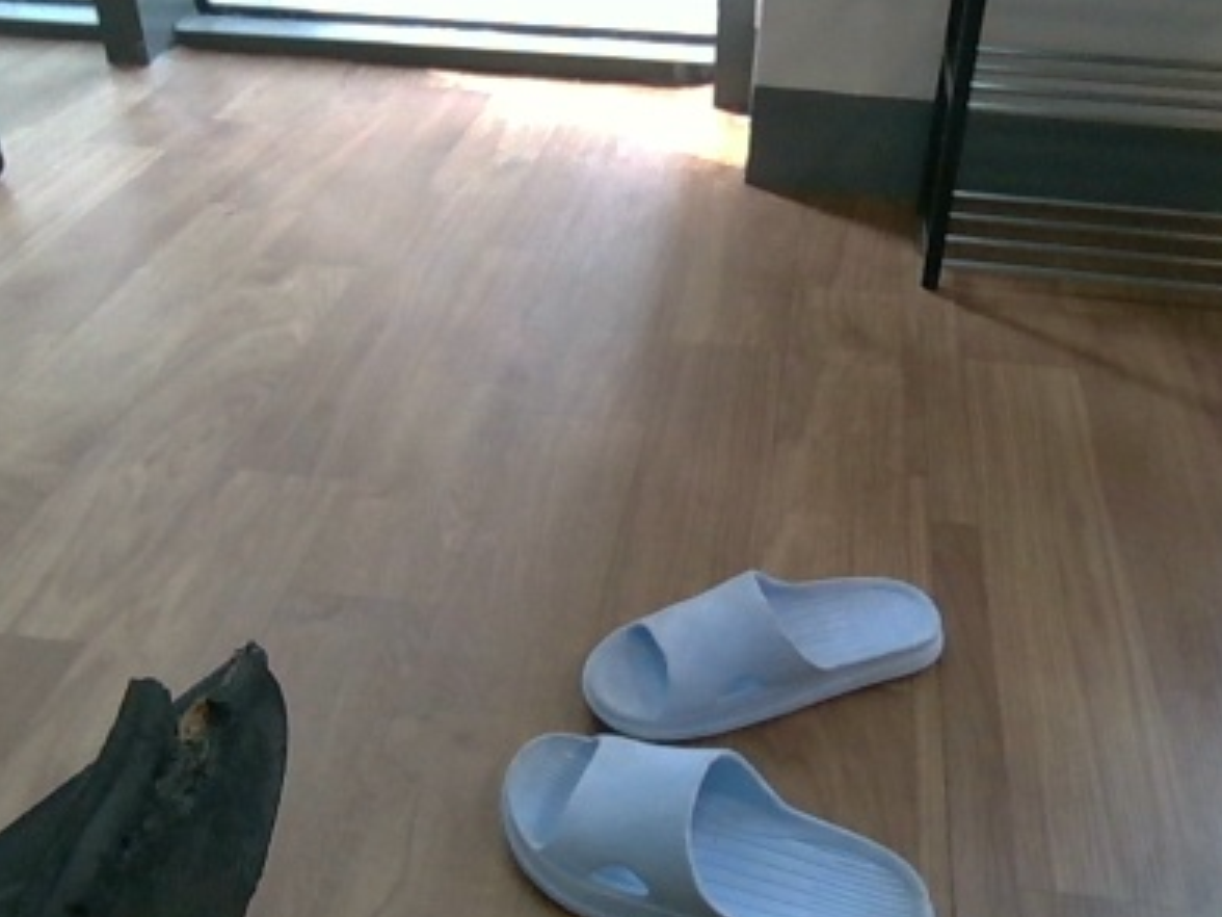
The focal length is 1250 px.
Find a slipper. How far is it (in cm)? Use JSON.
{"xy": [662, 843], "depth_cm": 63.8}
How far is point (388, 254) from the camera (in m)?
1.303
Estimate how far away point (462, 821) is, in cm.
69.8
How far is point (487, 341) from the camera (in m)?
1.148
